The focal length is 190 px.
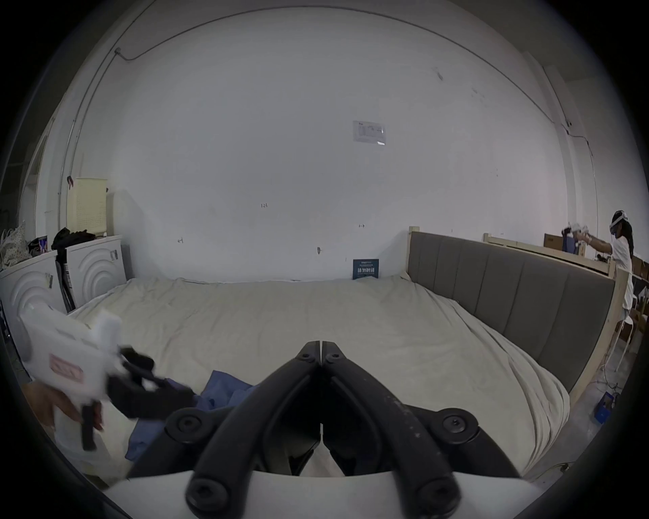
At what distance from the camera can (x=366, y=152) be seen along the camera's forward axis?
1086mm

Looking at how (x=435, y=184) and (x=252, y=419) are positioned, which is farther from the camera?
(x=435, y=184)

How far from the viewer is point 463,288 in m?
0.632

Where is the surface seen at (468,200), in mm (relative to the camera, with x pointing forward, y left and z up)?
(1198, -1142, 476)

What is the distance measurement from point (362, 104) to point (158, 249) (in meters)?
1.792

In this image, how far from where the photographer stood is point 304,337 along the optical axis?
0.567 meters

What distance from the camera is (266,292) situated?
943 mm

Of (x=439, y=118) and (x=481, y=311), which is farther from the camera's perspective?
(x=439, y=118)

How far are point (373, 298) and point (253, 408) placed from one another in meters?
0.846

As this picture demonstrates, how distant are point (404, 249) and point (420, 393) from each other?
1033 millimetres

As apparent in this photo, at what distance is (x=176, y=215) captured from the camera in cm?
105.0

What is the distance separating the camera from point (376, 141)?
3.520ft

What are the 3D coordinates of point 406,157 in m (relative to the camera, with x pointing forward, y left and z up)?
(1.107, -0.551, 0.694)

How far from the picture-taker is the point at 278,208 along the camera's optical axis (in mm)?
1114

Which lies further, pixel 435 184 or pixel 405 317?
pixel 435 184

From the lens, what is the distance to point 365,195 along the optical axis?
1143 millimetres

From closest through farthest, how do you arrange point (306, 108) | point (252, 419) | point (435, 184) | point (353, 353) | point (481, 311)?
point (252, 419)
point (353, 353)
point (481, 311)
point (306, 108)
point (435, 184)

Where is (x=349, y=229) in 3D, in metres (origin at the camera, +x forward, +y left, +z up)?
(1.178, -0.154, 0.190)

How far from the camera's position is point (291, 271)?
3.925 feet

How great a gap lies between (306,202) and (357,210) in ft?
1.046

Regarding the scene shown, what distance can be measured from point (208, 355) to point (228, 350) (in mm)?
62

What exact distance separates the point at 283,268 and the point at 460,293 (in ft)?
3.211

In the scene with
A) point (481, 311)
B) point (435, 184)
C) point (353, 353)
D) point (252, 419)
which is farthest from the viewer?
point (435, 184)
